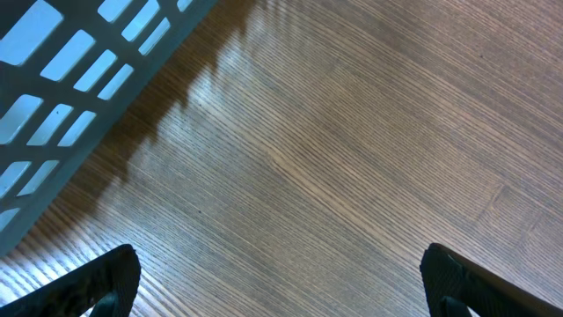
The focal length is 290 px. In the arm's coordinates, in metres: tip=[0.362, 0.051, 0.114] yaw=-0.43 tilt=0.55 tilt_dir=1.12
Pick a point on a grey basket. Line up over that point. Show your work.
Grey basket: pixel (86, 48)
Where the gripper would land: (279, 217)
Error right in the picture ≈ -0.096 m
Error up in the picture ≈ 0.090 m
Picture right, in the arm's axes = (cos(yaw), sin(yaw)) = (cos(-0.43), sin(-0.43)) = (0.909, -0.417)
Picture up, in the arm's axes = (-sin(yaw), cos(yaw)) = (0.417, 0.909)
Move = error right * picture right + error up * picture up = -0.096 * (0.909, -0.417) + 0.090 * (0.417, 0.909) = (-0.050, 0.122) m
Target = tip + move = (0.362, 0.051) + (-0.050, 0.122) = (0.312, 0.173) m
Length of the move = sqrt((-0.050)^2 + 0.122^2) = 0.132 m
Lined up before moving (within 0.02 m)? 0.132 >= 0.02, so no
